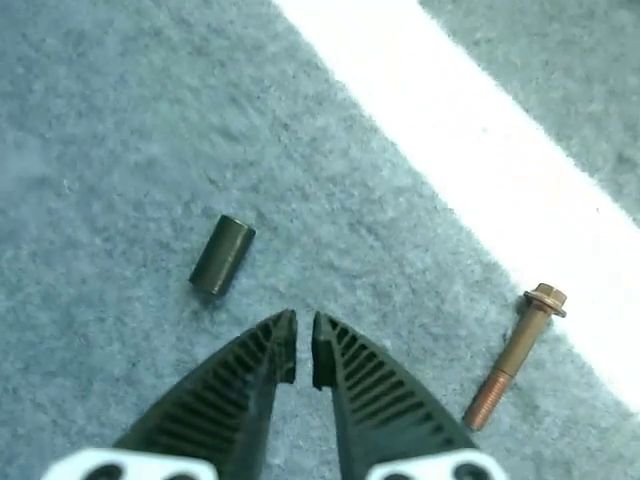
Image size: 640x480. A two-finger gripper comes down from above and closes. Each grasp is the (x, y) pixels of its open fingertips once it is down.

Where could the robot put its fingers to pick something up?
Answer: [[478, 337], [535, 378]]

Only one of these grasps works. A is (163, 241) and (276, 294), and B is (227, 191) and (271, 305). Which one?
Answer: A

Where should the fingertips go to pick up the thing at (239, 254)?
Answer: [[187, 238], [263, 274]]

